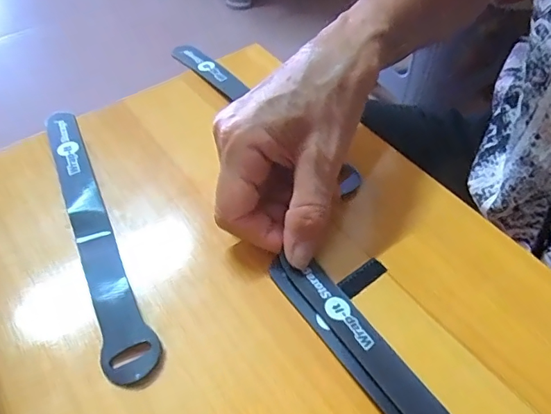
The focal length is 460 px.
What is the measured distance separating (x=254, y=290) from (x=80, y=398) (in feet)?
0.308

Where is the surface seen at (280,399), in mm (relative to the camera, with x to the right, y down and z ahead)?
(2, 87, 209)

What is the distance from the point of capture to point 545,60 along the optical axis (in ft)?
0.812

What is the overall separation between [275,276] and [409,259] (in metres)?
0.078

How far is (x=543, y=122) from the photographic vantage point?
0.859 ft

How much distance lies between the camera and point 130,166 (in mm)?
296

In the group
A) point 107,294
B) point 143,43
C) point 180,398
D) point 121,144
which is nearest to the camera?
point 180,398

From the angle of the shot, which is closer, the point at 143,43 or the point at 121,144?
the point at 121,144

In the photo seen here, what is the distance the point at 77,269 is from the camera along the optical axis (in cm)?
23.9

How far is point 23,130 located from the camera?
1.535 metres

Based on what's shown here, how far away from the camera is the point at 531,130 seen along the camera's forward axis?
0.270 metres

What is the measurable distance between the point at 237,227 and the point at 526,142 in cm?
18.1

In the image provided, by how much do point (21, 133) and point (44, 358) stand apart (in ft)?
5.042

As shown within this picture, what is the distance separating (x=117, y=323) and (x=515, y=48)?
0.405 metres

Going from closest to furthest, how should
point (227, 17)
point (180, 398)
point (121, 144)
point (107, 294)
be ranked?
point (180, 398)
point (107, 294)
point (121, 144)
point (227, 17)

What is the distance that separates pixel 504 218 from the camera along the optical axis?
0.314 m

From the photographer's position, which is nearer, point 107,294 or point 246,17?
point 107,294

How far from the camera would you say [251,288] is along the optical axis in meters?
0.241

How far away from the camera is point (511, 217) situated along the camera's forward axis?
30.9 centimetres

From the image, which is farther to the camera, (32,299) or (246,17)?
(246,17)

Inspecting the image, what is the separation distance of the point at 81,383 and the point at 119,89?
151.3 cm

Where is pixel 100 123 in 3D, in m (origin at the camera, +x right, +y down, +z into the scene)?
(-0.121, -0.058, 0.321)

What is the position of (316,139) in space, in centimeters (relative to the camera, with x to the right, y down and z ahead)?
(2.0, -3.3, 22.7)
